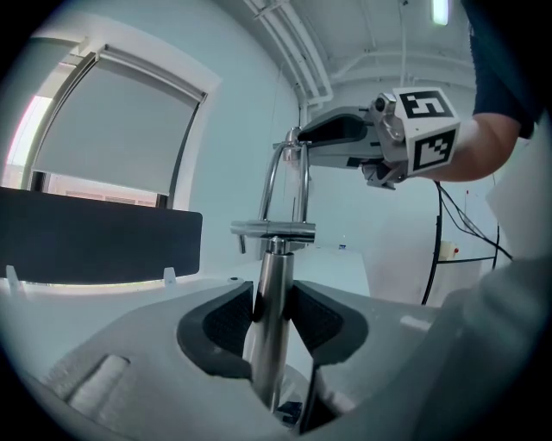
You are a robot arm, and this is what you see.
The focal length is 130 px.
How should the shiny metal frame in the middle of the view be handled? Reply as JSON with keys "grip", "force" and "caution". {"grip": "pinch a straight metal section squarely between the finger pads", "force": "firm enough to stop the smooth metal slipping or rotating", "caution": "move slowly and keep it upright so it doesn't knock anything nearby"}
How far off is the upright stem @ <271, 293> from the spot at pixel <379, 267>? approx. 1617 mm
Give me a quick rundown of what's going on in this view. A gripper with dark pads is at the bottom of a fisheye view, with an upright shiny metal rod between its fingers. Above it is a metal frame with a second gripper device at its top, carrying black-and-white markers, and a person's arm is beside that device. The room is white, with a blind over the window on the left, a dark panel below it and pipes along the ceiling.
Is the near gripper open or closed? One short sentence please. It's partly closed, with its fingers around a metal rod.
